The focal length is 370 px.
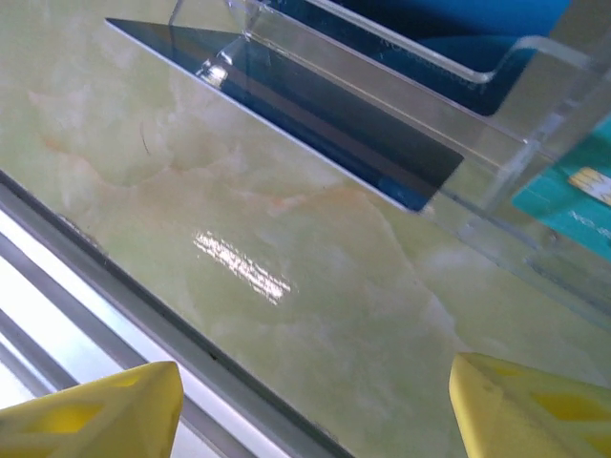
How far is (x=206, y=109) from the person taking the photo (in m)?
0.137

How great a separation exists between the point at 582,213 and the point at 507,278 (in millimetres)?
25

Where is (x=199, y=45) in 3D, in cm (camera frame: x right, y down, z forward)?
(-4.1, -6.9, 13.9)

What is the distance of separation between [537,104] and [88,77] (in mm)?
168

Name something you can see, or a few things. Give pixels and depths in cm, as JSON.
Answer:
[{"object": "metal rail", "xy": [57, 286], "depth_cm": 15.6}]

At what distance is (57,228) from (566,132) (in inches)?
7.52

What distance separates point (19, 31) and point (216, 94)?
110 millimetres

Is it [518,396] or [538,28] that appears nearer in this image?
[518,396]

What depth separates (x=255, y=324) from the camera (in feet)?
0.428

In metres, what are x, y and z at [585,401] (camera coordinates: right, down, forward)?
(0.052, 0.032, 0.068)

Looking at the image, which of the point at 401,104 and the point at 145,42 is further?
the point at 145,42

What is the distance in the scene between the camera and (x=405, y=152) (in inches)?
4.53

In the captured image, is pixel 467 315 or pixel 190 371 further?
pixel 190 371

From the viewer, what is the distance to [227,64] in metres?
0.135

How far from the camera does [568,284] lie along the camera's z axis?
10.1 cm

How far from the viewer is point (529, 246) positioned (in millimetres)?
104

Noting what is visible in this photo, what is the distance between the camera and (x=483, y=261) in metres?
0.108

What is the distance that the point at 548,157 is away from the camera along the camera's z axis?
103mm
